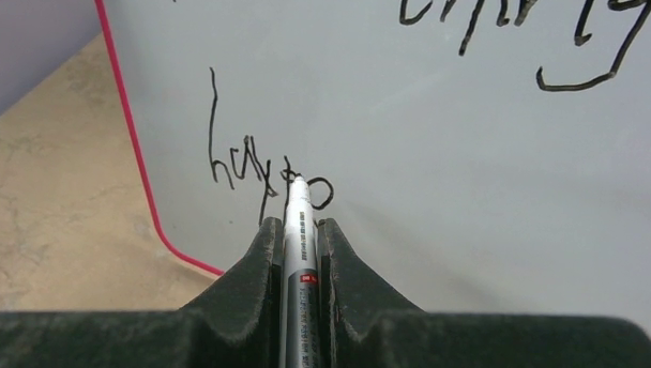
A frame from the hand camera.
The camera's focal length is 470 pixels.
### camera to the spot at (394, 13) distance pls
I'd estimate 18.1 centimetres.

### camera to the spot at (441, 128) distance pls
I'd estimate 19.6 centimetres.

### camera to the spot at (177, 94) distance pls
I'd estimate 26.3 centimetres.

